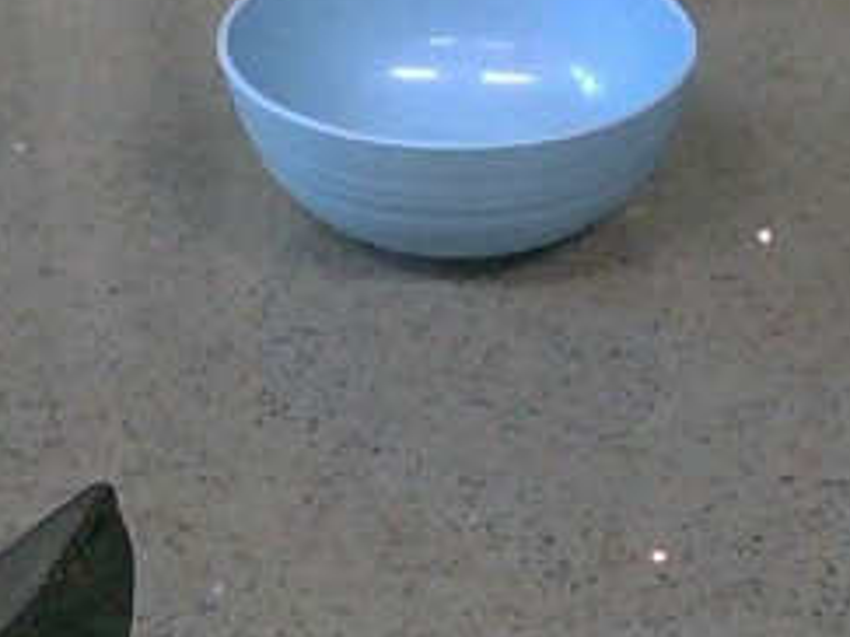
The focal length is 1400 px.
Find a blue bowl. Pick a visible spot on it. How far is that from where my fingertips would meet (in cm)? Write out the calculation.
Where the fingertips would meet: pixel (691, 538), depth ~ 10.2 cm
Blue bowl: pixel (456, 99), depth ~ 46.1 cm
Forward = object depth - fingertip depth = 46.1 - 10.2 = 35.9 cm
Right of the fingertips ~ -4.6 cm
Down from the fingertips ~ -6.9 cm
Distance = sqrt(forward**2 + right**2 + down**2) = sqrt(35.9**2 + (-4.6)**2 + (-6.9)**2) = 36.8 cm
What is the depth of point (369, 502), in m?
0.322
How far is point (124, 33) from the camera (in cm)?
52.8
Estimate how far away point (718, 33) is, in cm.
54.9
